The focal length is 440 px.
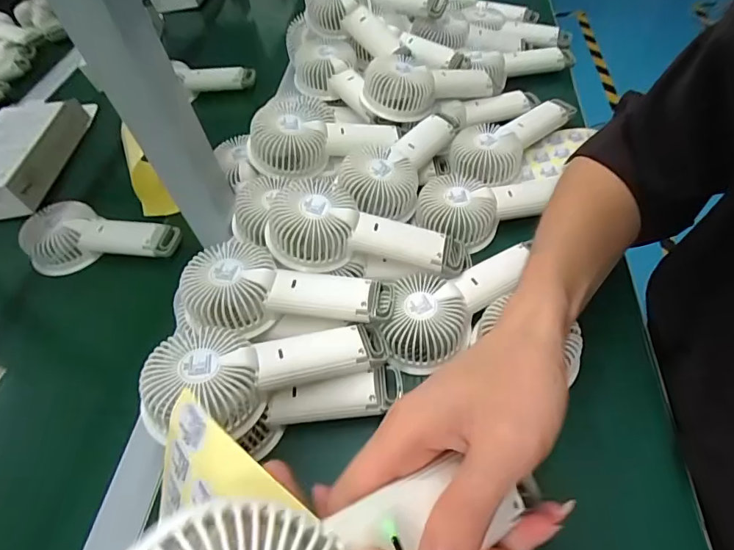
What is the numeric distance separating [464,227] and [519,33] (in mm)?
400

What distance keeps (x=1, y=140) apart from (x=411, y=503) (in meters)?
0.710

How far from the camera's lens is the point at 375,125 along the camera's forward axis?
0.510 meters

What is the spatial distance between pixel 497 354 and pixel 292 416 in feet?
0.667

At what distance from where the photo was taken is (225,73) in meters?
0.688

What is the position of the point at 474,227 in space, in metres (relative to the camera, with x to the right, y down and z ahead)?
(0.107, -0.048, 0.437)

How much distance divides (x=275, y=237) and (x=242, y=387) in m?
0.137

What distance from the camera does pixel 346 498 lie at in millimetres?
185

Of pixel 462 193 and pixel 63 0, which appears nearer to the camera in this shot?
pixel 63 0

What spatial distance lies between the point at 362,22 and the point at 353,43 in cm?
3.5

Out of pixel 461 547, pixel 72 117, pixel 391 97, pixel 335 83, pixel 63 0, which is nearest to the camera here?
pixel 461 547

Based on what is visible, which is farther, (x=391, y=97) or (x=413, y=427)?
(x=391, y=97)

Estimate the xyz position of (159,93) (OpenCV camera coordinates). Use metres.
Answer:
(-0.165, -0.144, 0.354)

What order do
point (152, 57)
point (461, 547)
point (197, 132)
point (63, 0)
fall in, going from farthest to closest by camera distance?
point (197, 132) > point (152, 57) > point (63, 0) > point (461, 547)

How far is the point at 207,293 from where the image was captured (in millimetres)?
367

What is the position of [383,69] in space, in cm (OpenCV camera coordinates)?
(2.0, -24.0, 51.1)

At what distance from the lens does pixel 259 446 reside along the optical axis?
35.2 cm

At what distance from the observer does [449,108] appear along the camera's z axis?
1.786 ft

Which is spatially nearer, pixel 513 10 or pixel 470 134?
pixel 470 134

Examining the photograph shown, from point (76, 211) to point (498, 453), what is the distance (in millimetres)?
533

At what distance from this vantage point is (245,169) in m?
0.517

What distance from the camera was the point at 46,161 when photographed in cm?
60.5

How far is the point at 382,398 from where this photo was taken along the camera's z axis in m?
0.355
